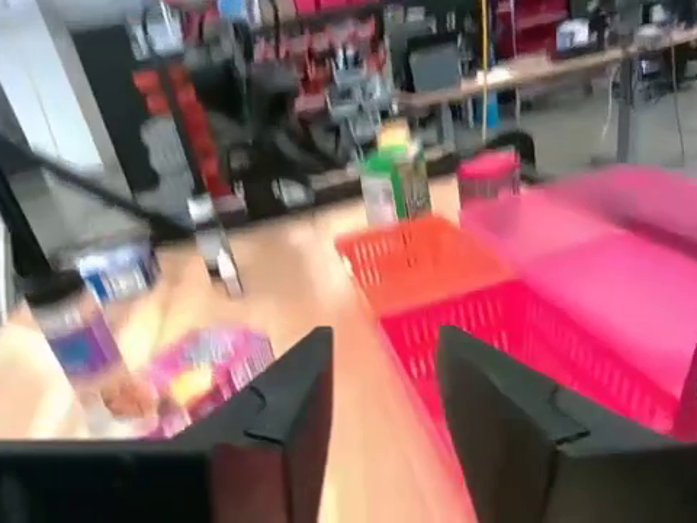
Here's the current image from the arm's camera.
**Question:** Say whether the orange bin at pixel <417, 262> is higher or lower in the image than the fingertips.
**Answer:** Higher.

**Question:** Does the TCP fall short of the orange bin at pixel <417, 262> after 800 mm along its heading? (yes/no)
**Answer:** No.

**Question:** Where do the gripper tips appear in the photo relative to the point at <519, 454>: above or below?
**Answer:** Above.

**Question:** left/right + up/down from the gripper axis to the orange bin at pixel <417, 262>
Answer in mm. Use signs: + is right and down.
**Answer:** [70, 111]

